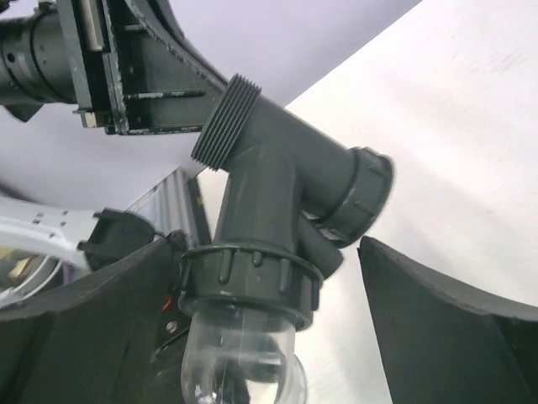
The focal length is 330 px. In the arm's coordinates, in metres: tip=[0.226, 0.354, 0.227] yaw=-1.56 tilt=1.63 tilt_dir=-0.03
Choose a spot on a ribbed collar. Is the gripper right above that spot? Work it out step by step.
Ribbed collar: at (249, 278)
Where the gripper would land: (267, 245)
Error right in the image ≈ -0.001 m
Error up in the image ≈ -0.022 m
Image right, in the arm's axes = (cos(yaw), sin(yaw)) = (cos(-1.56), sin(-1.56)) = (0.011, -1.000)
Image up, in the arm's axes = (-sin(yaw), cos(yaw)) = (1.000, 0.011)
Move = error right × image right + error up × image up = -0.001 × (0.011, -1.000) + (-0.022) × (1.000, 0.011) = (-0.022, 0.001) m
New position = tip + move = (0.226, 0.354) + (-0.022, 0.001) = (0.204, 0.355) m
Distance to move = √((-0.022)² + 0.001²) = 0.022 m
Lined up (within 0.02 m)? 0.022 ≥ 0.02, so no
